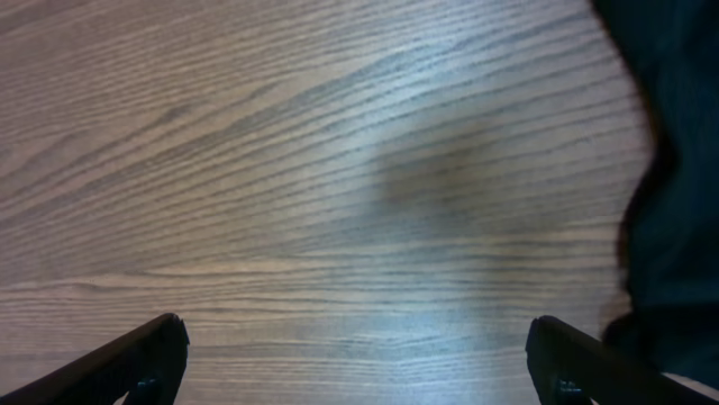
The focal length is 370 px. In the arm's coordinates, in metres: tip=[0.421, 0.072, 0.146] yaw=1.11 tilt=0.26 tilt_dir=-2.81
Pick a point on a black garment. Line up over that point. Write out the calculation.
Black garment: at (663, 29)
Spot straight below the gripper: (401, 199)
Gap right in the image ≈ 0.129 m
Gap up in the image ≈ 0.098 m
Image right, in the arm's axes = (cos(yaw), sin(yaw)) = (cos(1.11), sin(1.11)) = (0.445, 0.896)
Image up, in the arm's axes = (-sin(yaw), cos(yaw)) = (-0.896, 0.445)
Move = gap right × image right + gap up × image up = 0.129 × (0.445, 0.896) + 0.098 × (-0.896, 0.445) = (-0.030, 0.159) m
Goal = tip + move = (0.421, 0.072) + (-0.030, 0.159) = (0.391, 0.231) m
Distance to move = √((-0.030)² + 0.159²) = 0.162 m
Lined up to begin with (within 0.02 m)? 0.162 ≥ 0.02, so no
